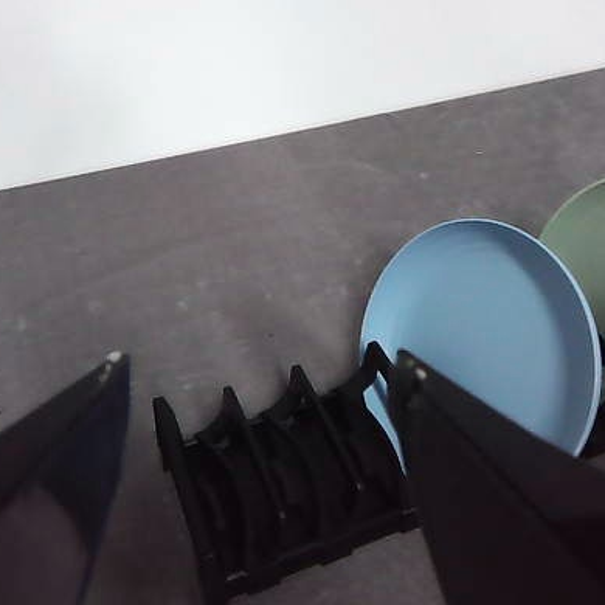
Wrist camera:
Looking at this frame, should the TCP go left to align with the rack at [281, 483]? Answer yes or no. No
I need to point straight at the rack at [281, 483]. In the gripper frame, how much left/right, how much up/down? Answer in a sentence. It's 1.4 cm to the right and 27.9 cm down in the gripper's frame.
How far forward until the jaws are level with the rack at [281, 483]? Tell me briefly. 30.4 cm or so.
